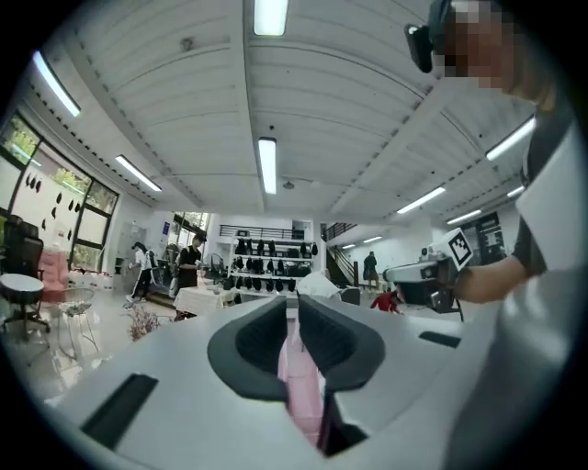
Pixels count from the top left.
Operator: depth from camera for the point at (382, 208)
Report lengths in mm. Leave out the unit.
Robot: 3503
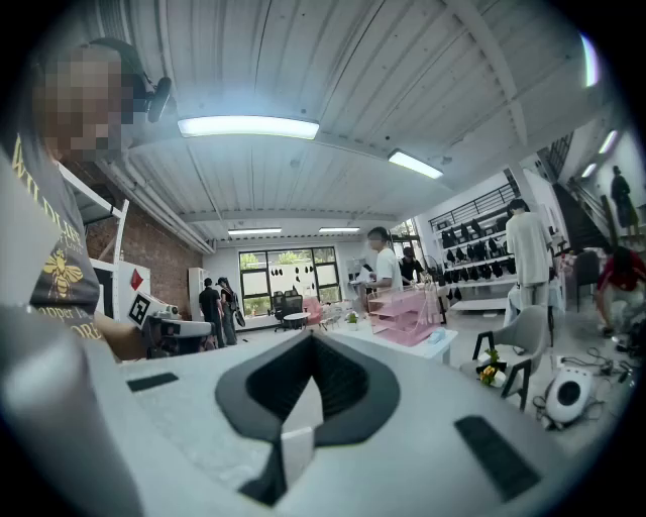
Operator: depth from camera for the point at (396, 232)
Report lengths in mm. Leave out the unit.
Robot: 6642
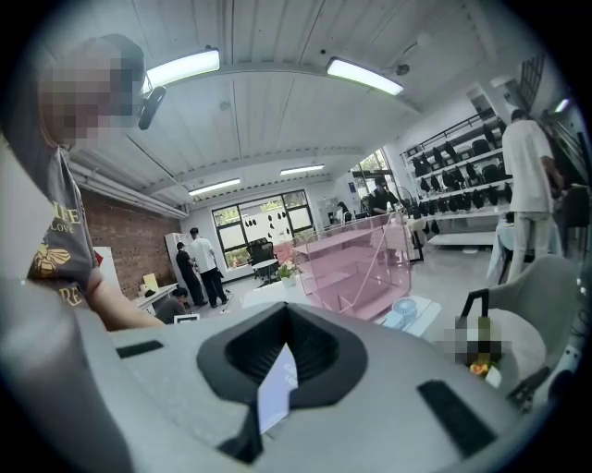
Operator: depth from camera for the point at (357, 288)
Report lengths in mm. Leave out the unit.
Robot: 408
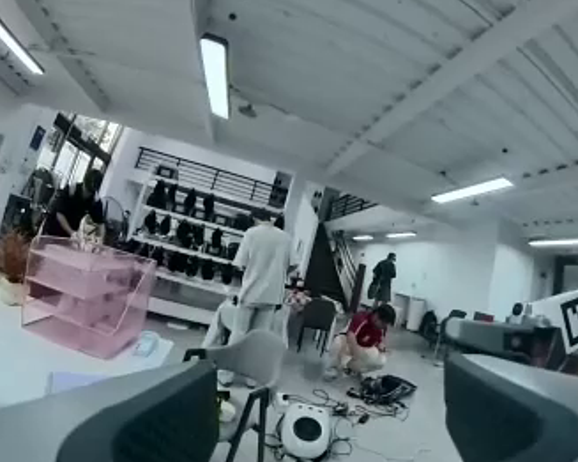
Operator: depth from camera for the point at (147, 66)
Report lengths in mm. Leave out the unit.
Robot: 2647
